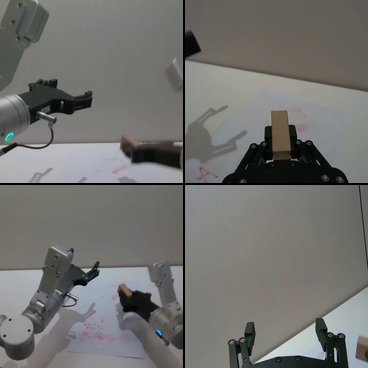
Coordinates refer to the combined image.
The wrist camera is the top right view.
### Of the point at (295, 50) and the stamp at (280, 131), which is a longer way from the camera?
the point at (295, 50)

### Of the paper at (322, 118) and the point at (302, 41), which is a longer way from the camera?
the point at (302, 41)

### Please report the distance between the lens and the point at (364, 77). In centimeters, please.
33.9 cm

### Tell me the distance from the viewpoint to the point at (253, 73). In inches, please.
16.6 in

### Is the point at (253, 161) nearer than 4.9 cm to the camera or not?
no

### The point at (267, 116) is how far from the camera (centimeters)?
31.3 cm

